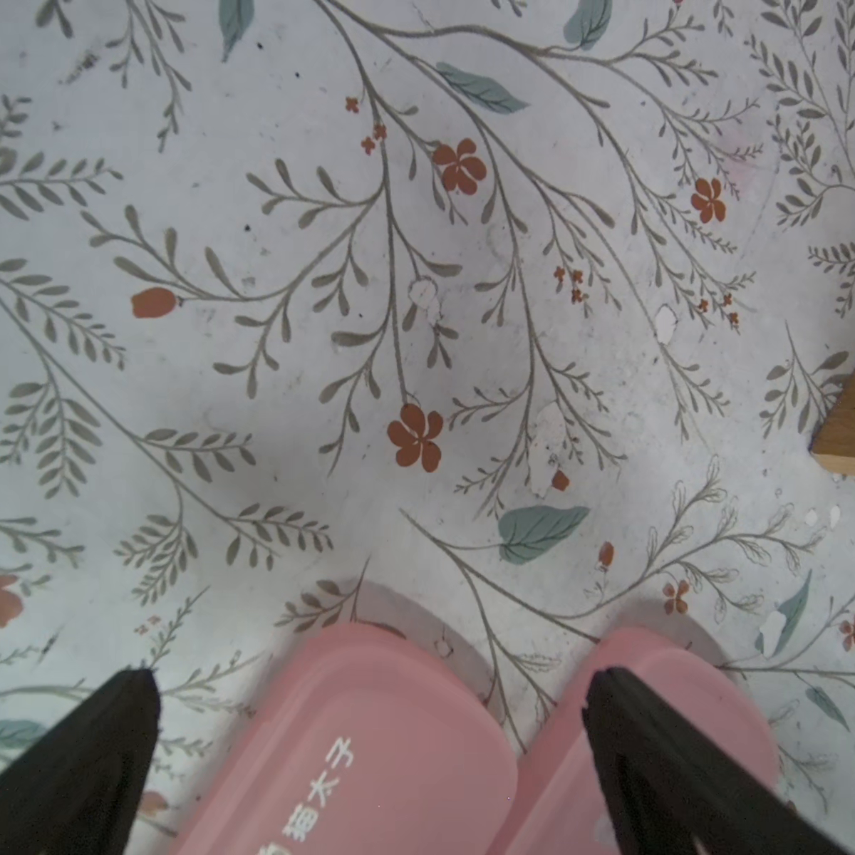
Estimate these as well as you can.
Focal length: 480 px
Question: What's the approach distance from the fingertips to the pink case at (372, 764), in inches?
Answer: 0.4

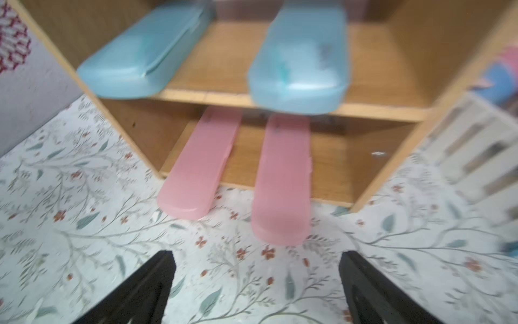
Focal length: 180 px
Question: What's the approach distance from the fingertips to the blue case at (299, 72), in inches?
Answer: 3.2

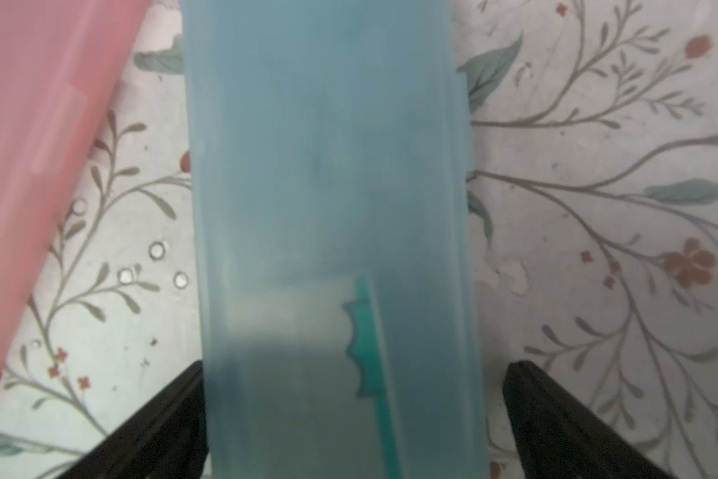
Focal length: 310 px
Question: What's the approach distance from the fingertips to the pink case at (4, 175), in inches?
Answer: 0.7

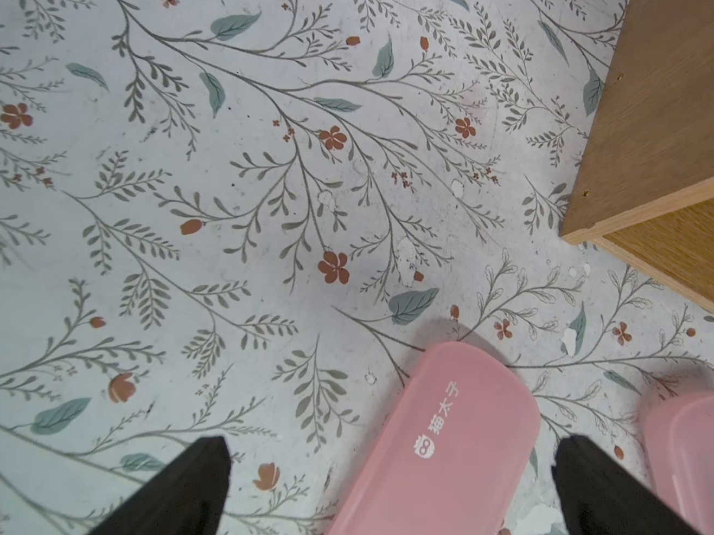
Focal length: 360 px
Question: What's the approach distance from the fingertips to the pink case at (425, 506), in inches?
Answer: 1.7

